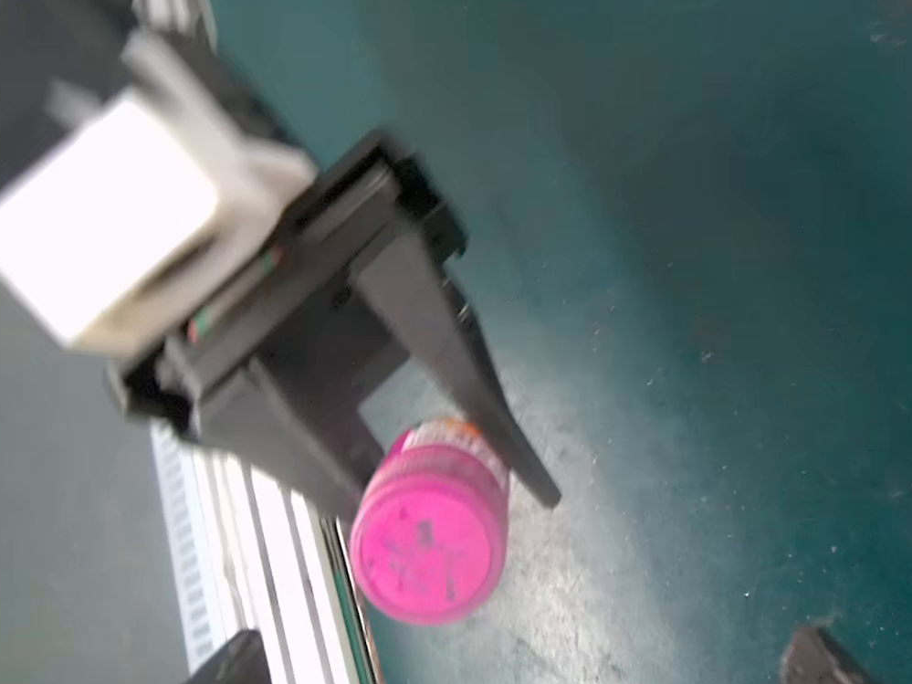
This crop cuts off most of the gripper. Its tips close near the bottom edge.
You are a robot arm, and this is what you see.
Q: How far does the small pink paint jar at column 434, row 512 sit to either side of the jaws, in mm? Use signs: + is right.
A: -18
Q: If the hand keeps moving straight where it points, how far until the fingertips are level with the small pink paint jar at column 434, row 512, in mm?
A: 36
